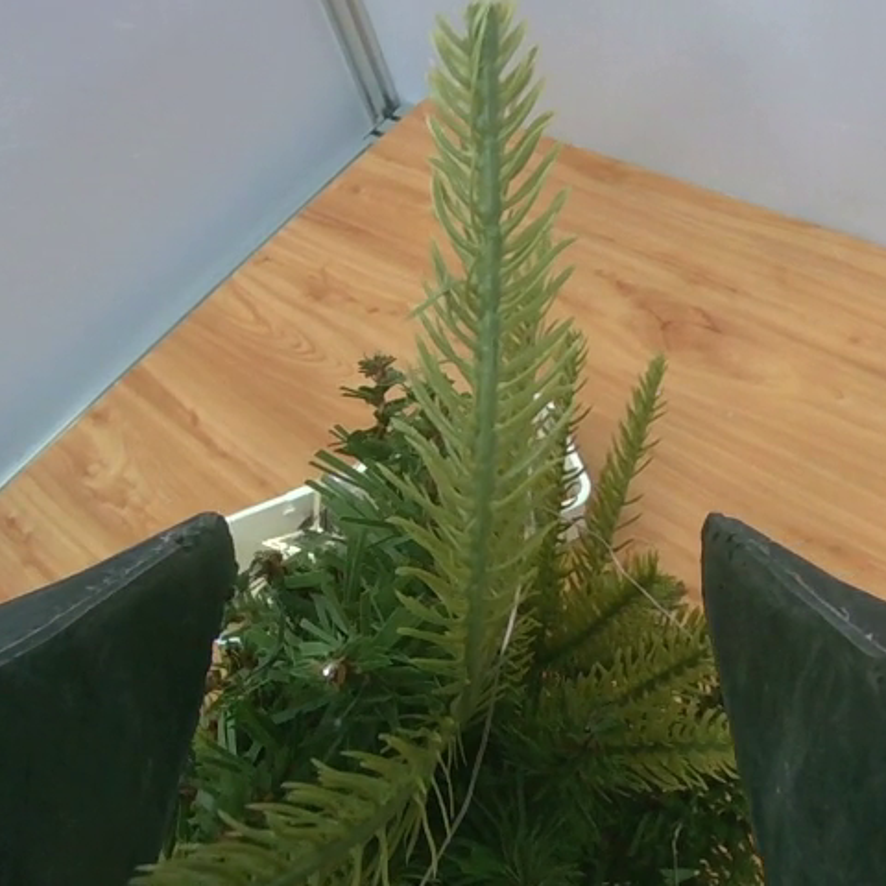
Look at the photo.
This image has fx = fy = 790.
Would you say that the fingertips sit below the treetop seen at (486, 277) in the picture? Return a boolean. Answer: True
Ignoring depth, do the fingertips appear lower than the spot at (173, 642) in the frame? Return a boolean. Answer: False
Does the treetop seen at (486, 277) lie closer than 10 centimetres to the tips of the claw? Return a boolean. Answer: True
